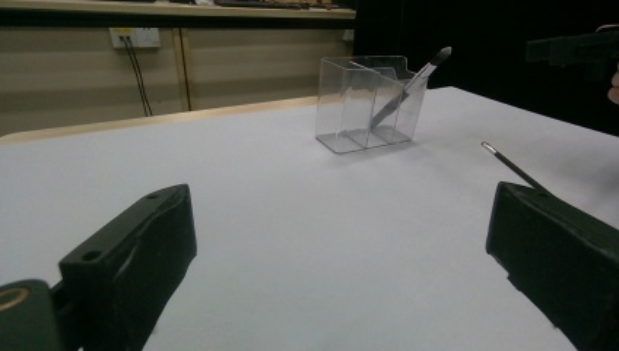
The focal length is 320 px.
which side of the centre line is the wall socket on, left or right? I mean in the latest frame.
left

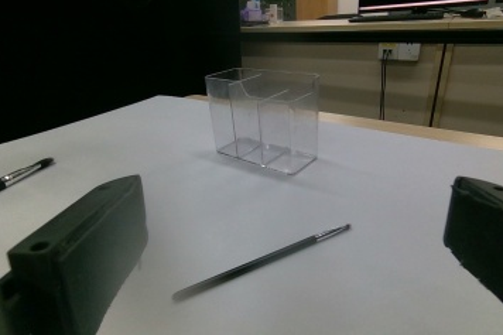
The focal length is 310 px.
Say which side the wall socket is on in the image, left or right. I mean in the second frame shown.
right

